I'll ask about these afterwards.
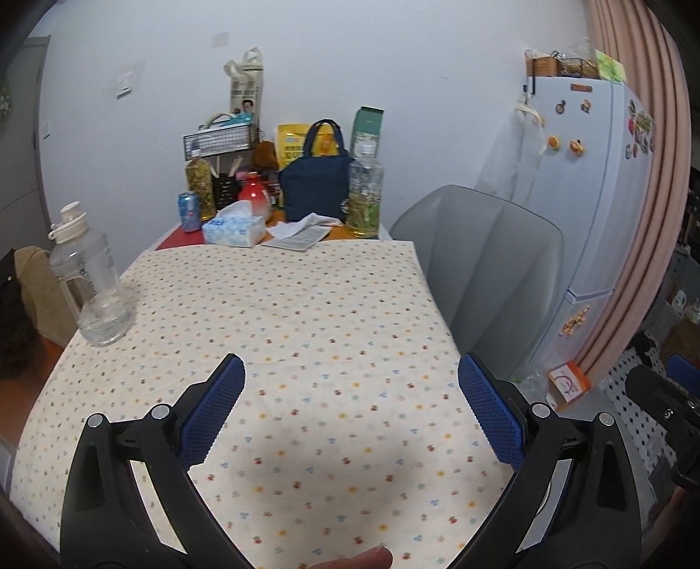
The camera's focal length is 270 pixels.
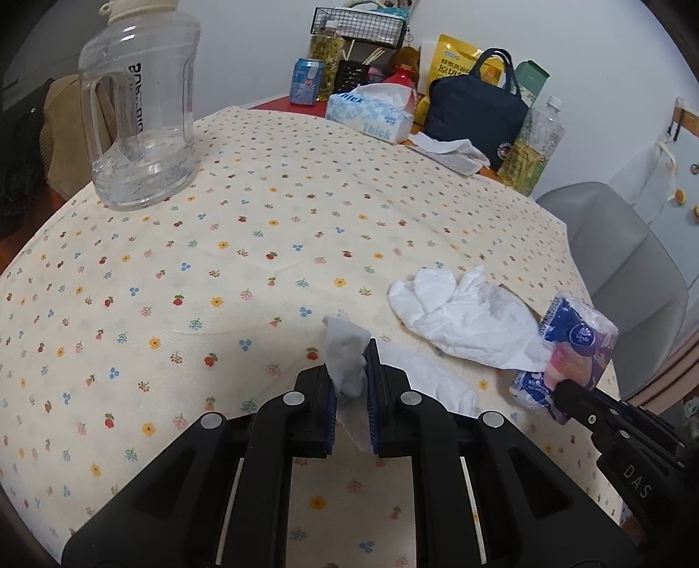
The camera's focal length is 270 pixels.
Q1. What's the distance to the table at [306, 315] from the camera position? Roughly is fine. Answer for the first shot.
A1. 412mm.

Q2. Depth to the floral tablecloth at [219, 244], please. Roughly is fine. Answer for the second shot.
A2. 179mm.

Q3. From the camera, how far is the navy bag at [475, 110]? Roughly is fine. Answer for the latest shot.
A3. 433mm.

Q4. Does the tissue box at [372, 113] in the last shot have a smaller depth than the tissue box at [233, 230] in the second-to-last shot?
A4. Yes.

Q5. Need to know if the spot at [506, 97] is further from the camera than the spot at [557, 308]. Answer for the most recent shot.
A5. Yes.

